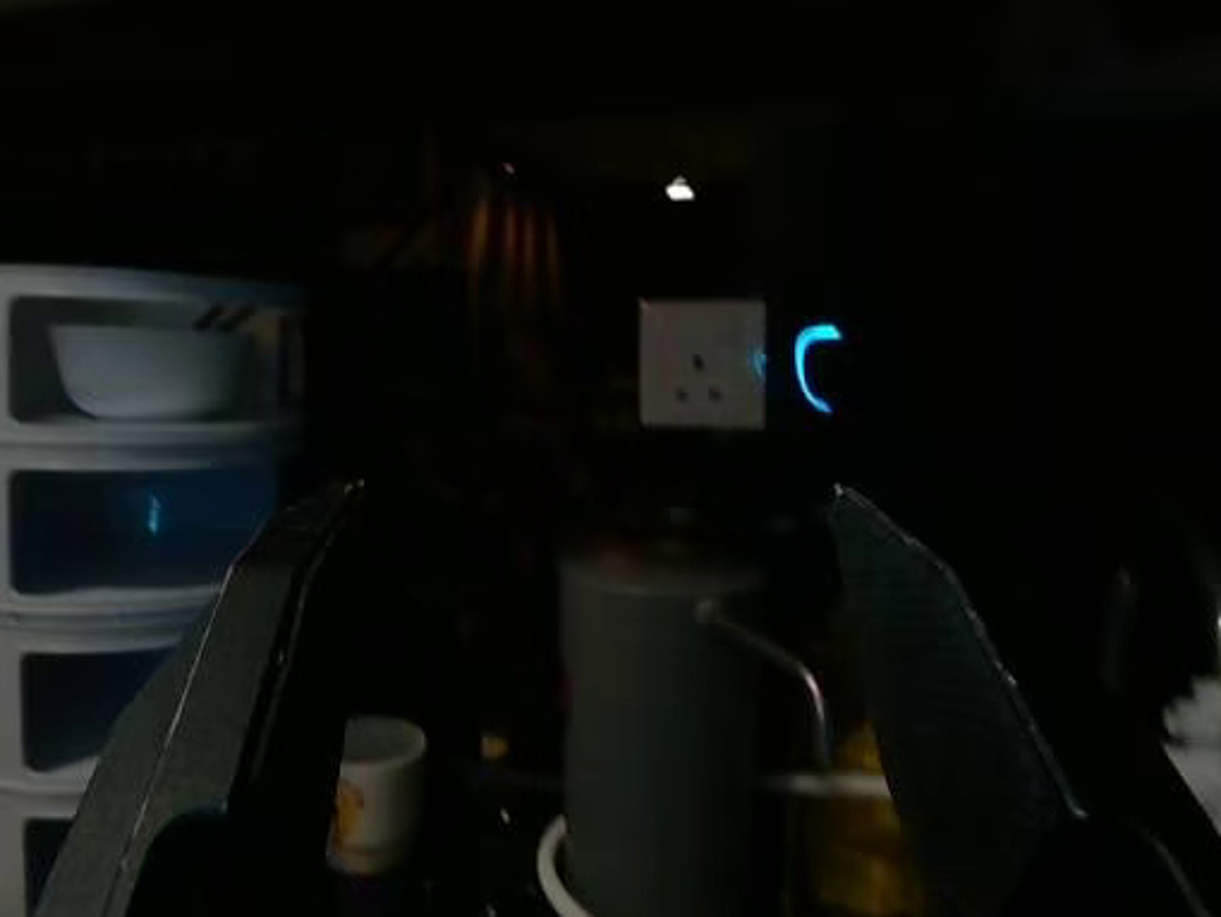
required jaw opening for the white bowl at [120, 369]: 0.055 meters
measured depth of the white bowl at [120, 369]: 0.571 meters
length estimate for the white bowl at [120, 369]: 0.101 meters
